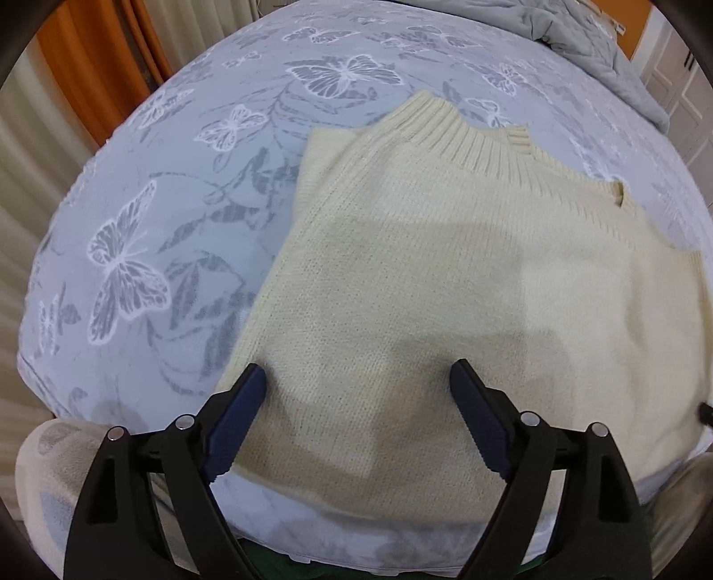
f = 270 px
Is pixel (256, 246) or is pixel (262, 353) the farther one from the camera? Answer: pixel (256, 246)
how far is it pixel (329, 491) to pixel (469, 229)
Give it in meters. No need to be exact. Digits only. Answer: 0.14
For my depth test, please say which of pixel (321, 122) and pixel (271, 481) is the farther object. Answer: pixel (321, 122)
